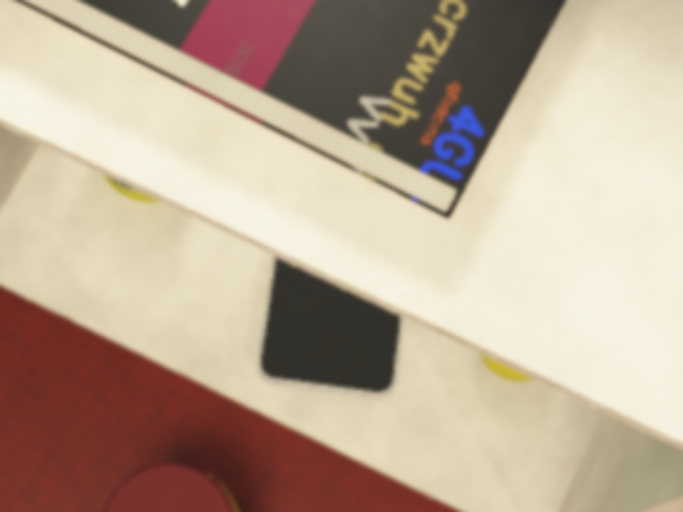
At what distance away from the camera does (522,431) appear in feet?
2.10

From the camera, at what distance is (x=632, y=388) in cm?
36.3

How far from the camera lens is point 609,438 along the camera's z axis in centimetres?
58.5

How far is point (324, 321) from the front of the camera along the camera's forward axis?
0.64m

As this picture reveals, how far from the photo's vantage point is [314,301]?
64.5 cm

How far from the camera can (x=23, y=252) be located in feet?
2.15

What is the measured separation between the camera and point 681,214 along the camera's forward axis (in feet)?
1.25

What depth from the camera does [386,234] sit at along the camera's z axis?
0.37 metres
